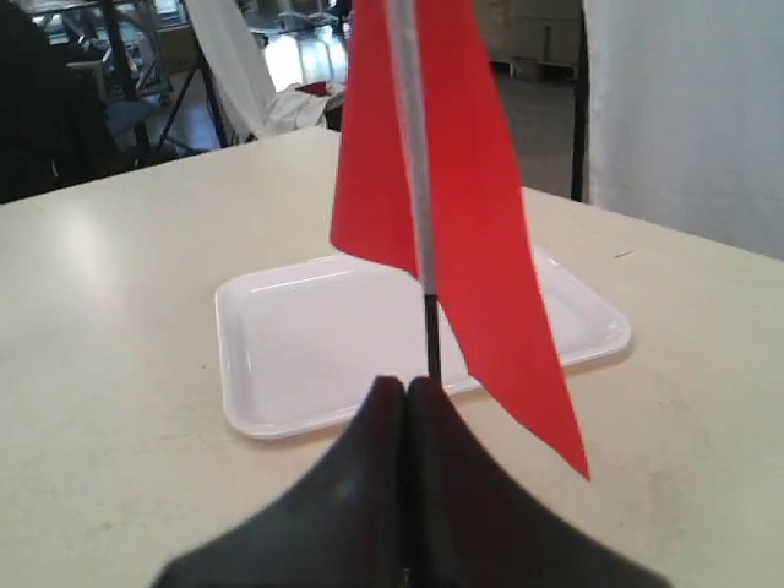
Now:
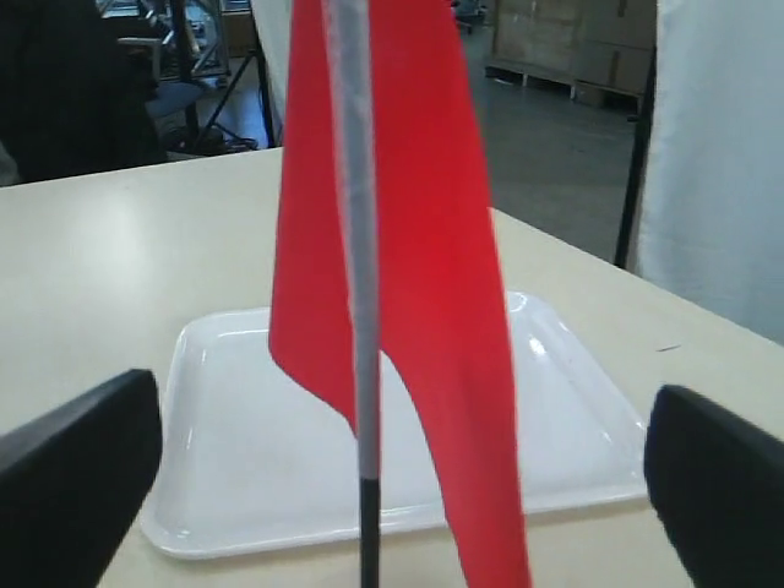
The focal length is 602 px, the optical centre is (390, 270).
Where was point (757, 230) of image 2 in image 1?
[692, 168]
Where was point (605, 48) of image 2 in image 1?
[536, 23]
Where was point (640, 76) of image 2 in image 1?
[572, 47]
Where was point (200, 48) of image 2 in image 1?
[138, 67]
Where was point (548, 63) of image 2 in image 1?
[483, 44]
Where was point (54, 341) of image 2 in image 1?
[106, 316]
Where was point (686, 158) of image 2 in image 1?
[623, 112]
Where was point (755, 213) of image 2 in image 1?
[688, 153]
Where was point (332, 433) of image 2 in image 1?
[364, 346]
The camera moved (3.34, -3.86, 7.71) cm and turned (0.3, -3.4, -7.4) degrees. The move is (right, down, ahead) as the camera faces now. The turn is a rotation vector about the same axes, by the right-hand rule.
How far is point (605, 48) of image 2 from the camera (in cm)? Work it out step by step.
Match in image 1: (536, 23)
Lens distortion: small
With the camera's turn undone = (536, 23) rotated by (-0.3, 3.4, 7.4) degrees = (605, 46)
Parallax in y = 46 − 48 = -2 px, too small to triangulate
Depth by eye ≈ 436.0 cm
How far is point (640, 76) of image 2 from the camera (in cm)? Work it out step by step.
Match in image 1: (572, 47)
Lens distortion: small
With the camera's turn undone = (572, 47) rotated by (-0.3, 3.4, 7.4) degrees = (639, 74)
Parallax in y = 74 − 76 = -2 px, too small to triangulate
Depth by eye ≈ 422.2 cm
